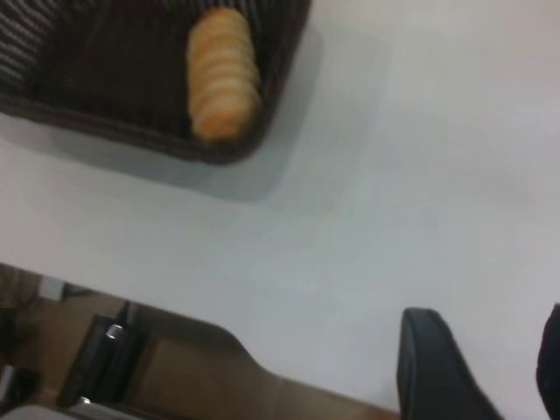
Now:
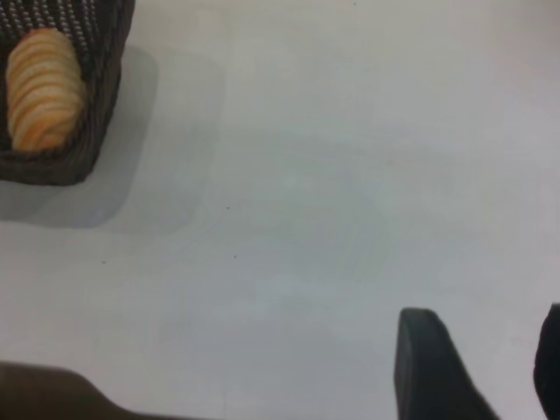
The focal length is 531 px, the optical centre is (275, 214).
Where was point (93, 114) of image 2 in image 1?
[266, 109]
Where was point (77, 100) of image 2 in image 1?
[252, 90]
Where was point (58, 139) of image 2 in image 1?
[233, 129]
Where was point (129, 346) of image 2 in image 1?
[275, 319]
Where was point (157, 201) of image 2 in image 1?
[311, 186]
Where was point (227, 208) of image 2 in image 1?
[377, 201]
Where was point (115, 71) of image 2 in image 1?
[288, 64]
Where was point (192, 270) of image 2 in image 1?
[336, 258]
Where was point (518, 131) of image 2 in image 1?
out of view
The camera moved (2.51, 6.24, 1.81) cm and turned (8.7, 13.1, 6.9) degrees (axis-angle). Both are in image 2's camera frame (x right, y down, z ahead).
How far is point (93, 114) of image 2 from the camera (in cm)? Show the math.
In image 1: (266, 109)
Lens distortion: small
Corrected for the turn = (266, 109) rotated by (-8.7, -13.1, -6.9) degrees = (135, 198)
Disparity in y = 198 - 114 = 84 px
Pixels from centre = 198 - 214 = -16 px
Depth = (focal length * move down - pixels from centre * move ahead) / disparity = (531 * 6.24 - (-16) * 1.81) / 84 = (3313.44 - (-28.96)) / 84 = 3342.4 / 84 = 39.8 cm
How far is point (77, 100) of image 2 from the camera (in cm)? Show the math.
In image 1: (252, 90)
Lens distortion: small
Corrected for the turn = (252, 90) rotated by (-8.7, -13.1, -6.9) degrees = (119, 181)
Disparity in y = 181 - 100 = 81 px
Pixels from centre = 181 - 214 = -33 px
Depth = (focal length * move down - pixels from centre * move ahead) / disparity = (531 * 6.24 - (-33) * 1.81) / 81 = (3313.44 - (-59.73)) / 81 = 3373.17 / 81 = 41.6 cm
